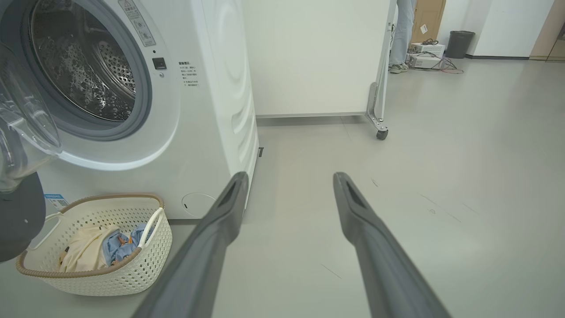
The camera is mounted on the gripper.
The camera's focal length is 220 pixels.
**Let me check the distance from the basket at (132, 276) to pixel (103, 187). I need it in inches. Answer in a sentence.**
That's roughly 10.6 inches.

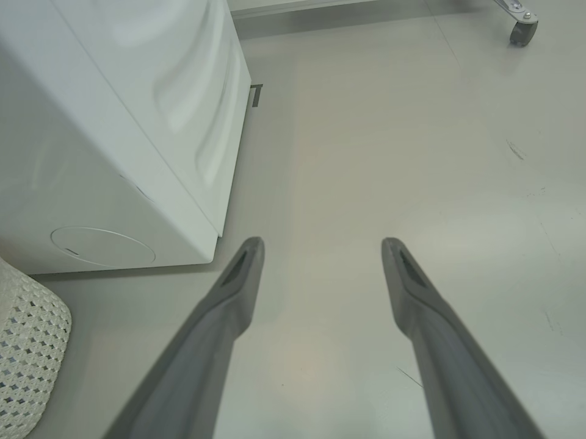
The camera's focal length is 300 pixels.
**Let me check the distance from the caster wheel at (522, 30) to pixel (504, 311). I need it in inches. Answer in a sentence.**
That's roughly 23.8 inches.

